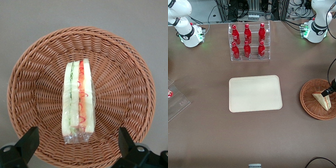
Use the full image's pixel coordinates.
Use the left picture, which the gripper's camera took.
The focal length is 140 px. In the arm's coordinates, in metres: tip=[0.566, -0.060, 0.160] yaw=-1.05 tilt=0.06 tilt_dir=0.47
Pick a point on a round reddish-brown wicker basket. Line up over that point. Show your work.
Round reddish-brown wicker basket: at (124, 88)
Spot straight below the gripper: (81, 118)
Error right in the picture ≈ 0.090 m
Error up in the picture ≈ 0.032 m
Picture right, in the arm's axes = (cos(yaw), sin(yaw)) = (cos(-1.05), sin(-1.05)) = (0.498, -0.867)
Picture up, in the arm's axes = (-sin(yaw), cos(yaw)) = (0.867, 0.498)
Move = error right × picture right + error up × picture up = 0.090 × (0.498, -0.867) + 0.032 × (0.867, 0.498) = (0.073, -0.062) m
Goal = tip + move = (0.566, -0.060) + (0.073, -0.062) = (0.639, -0.122) m
Length of the move = √(0.073² + (-0.062)²) = 0.096 m
Lined up to begin with (within 0.02 m)? 0.096 ≥ 0.02, so no
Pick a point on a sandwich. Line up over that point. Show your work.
Sandwich: at (78, 101)
Spot straight below the gripper: (81, 118)
Error right in the picture ≈ -0.005 m
Error up in the picture ≈ 0.021 m
Picture right, in the arm's axes = (cos(yaw), sin(yaw)) = (cos(-1.05), sin(-1.05)) = (0.498, -0.867)
Picture up, in the arm's axes = (-sin(yaw), cos(yaw)) = (0.867, 0.498)
Move = error right × picture right + error up × picture up = -0.005 × (0.498, -0.867) + 0.021 × (0.867, 0.498) = (0.016, 0.015) m
Goal = tip + move = (0.566, -0.060) + (0.016, 0.015) = (0.582, -0.045) m
Length of the move = √(0.016² + 0.015²) = 0.022 m
Lined up to begin with (within 0.02 m)? 0.022 ≥ 0.02, so no
